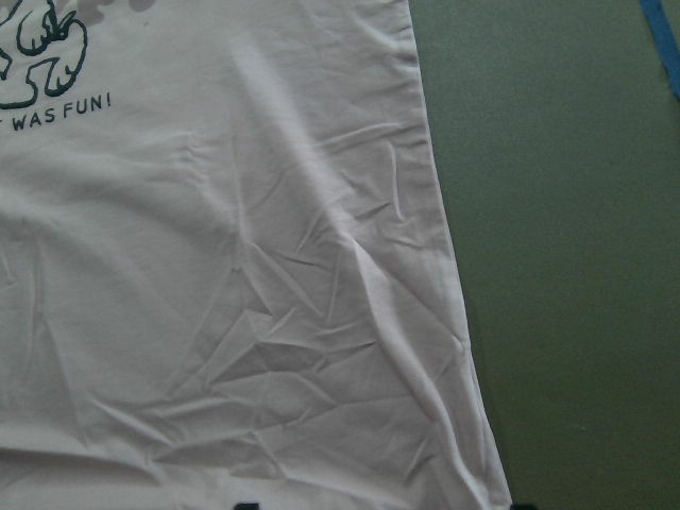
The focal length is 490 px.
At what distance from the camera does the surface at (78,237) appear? 28.3 centimeters.
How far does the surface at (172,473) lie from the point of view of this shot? 23.9 centimeters.
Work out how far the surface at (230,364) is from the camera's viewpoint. 24.8 centimeters.
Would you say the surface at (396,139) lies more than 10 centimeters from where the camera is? Yes.
